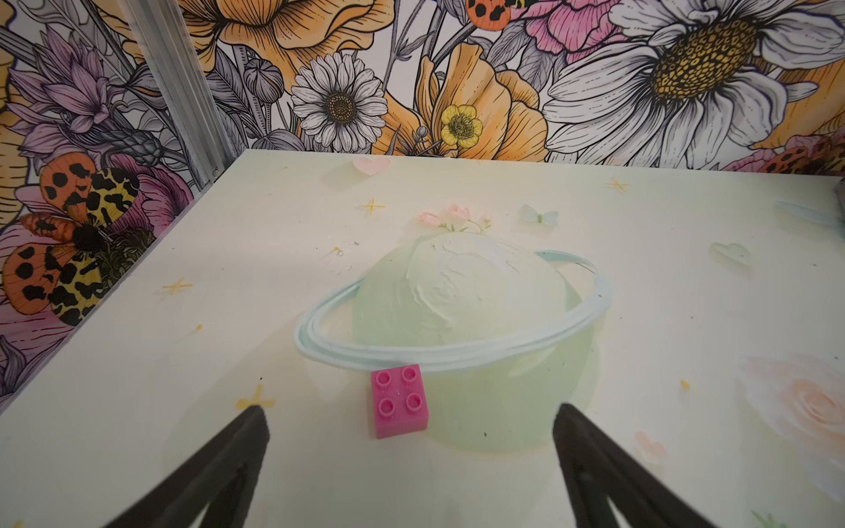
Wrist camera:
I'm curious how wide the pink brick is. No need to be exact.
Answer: About 3cm.
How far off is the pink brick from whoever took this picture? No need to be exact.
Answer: The pink brick sits about 17cm away.
